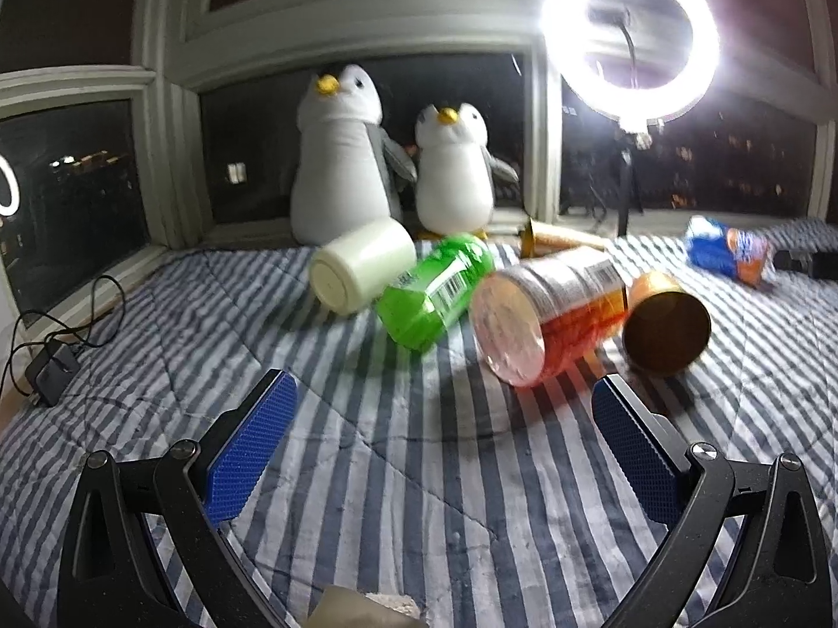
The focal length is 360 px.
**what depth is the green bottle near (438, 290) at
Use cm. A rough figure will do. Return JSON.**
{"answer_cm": 28}

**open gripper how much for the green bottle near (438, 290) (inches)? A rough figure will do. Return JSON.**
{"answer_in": 2}

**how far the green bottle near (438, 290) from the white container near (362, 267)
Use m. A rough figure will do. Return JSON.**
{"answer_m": 0.09}

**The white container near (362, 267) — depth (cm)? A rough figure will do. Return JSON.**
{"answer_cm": 33}

